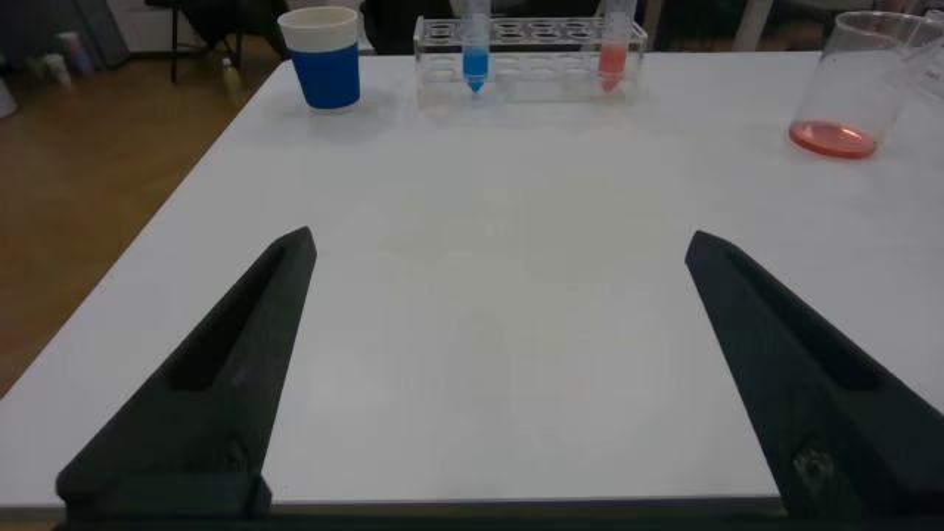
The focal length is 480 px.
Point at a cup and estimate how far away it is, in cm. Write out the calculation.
Pixel: (319, 28)
Opposite edges: (290, 58), (357, 57)
Span in the image = sqrt((357 - 290)**2 + (58 - 57)**2) = 67 px
Actual span ~ 6.4 cm
Distance from the camera = focal length * actual span / span in the image = 480 * 6.4 / 67 = 45.9 cm
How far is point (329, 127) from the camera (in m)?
0.484
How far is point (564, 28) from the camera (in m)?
0.514
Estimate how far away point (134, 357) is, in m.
0.275
